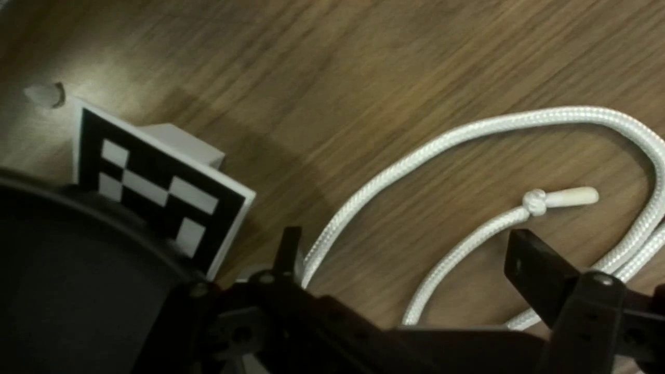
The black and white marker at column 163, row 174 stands 3 centimeters high.
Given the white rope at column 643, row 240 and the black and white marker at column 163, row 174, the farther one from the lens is the white rope.
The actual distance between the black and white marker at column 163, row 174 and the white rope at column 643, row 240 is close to 20 centimeters.
